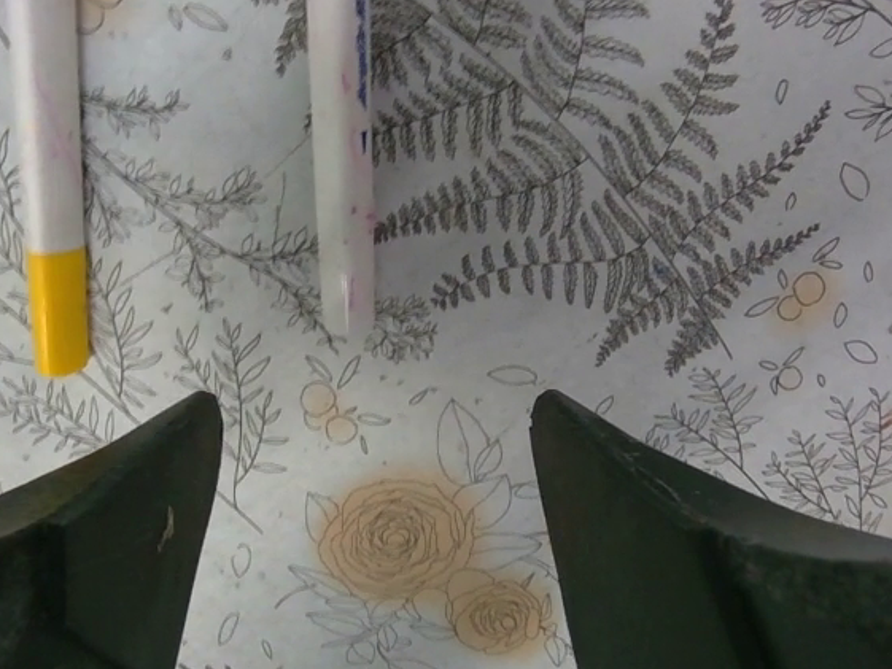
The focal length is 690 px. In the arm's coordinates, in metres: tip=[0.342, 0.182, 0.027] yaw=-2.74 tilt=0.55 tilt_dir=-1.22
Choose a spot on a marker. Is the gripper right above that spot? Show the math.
Marker: at (61, 226)
Spot straight below the gripper: (373, 363)
Gap right in the picture ~ -0.069 m
Gap up in the picture ~ 0.038 m
Picture right, in the arm's axes = (cos(yaw), sin(yaw)) = (cos(-2.74), sin(-2.74)) = (-0.920, -0.391)
Picture up, in the arm's axes = (-sin(yaw), cos(yaw)) = (0.391, -0.920)
Move = gap right * picture right + gap up * picture up = -0.069 * (-0.920, -0.391) + 0.038 * (0.391, -0.920) = (0.078, -0.008) m
New position = tip + move = (0.342, 0.182) + (0.078, -0.008) = (0.420, 0.174) m
Distance to move = sqrt(0.078**2 + (-0.008)**2) = 0.078 m
Lined up (within 0.02 m)? 0.078 >= 0.02, so no
